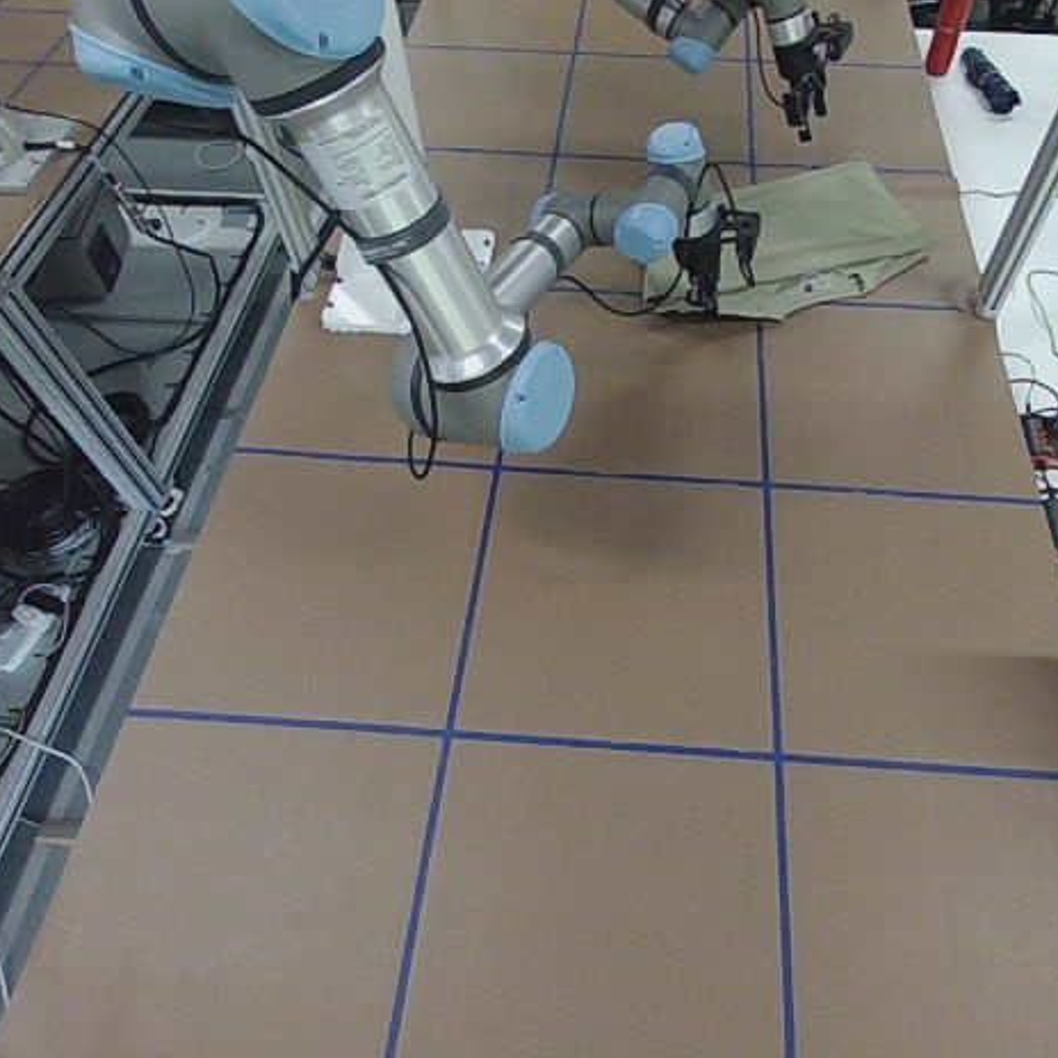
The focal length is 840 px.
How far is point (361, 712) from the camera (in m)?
1.04
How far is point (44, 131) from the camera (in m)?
1.77
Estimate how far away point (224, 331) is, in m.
2.44
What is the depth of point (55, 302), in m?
2.47
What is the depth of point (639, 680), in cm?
106.4
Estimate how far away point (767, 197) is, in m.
1.62
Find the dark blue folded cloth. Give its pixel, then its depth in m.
(990, 80), 2.022 m
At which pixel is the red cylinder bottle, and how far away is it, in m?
(958, 1), 1.951 m
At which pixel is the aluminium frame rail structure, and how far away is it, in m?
(53, 407), 1.755 m
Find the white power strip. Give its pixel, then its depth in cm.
(14, 644), 185.6 cm
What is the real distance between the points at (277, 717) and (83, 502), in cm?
136.6
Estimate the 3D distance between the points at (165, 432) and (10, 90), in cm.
83.1
